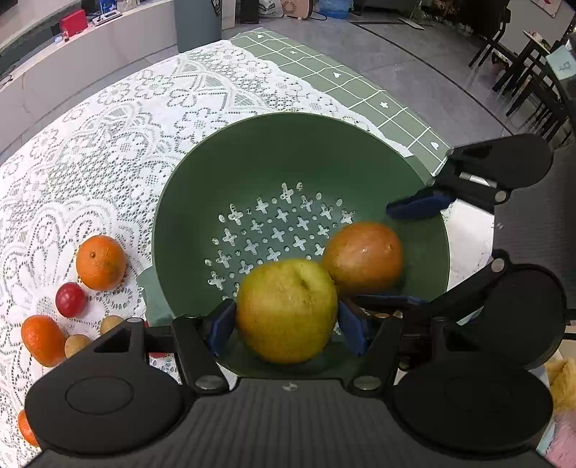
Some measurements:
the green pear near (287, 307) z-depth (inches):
4.9
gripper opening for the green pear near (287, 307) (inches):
2.0
